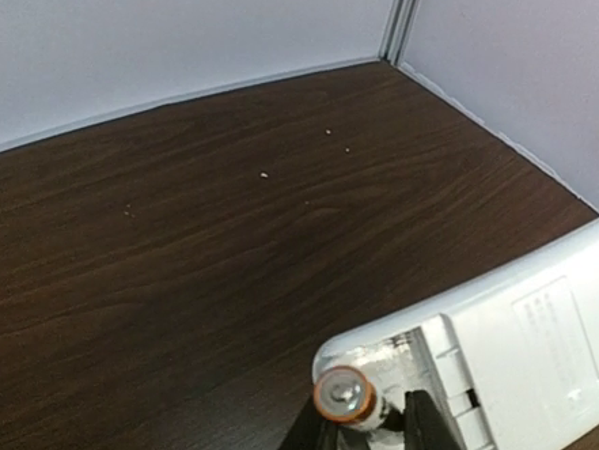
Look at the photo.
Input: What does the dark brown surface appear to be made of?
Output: It appears to be made of wood or a wood-grain laminate.
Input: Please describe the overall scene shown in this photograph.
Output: A dark brown surface with a visible grain meets pale upright panels that form a corner at the back. At the lower right, a black gripper is at a small cylindrical object with a copper-coloured rim, beside a white plastic item. A few tiny pale specks are scattered across the otherwise empty surface.
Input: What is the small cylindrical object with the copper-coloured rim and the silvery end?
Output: It appears to be a cylindrical battery.
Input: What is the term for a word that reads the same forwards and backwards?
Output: Such a word is called a palindrome.
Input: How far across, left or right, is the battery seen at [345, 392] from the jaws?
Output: 0.5 cm to the left to line up with the battery seen at [345, 392].
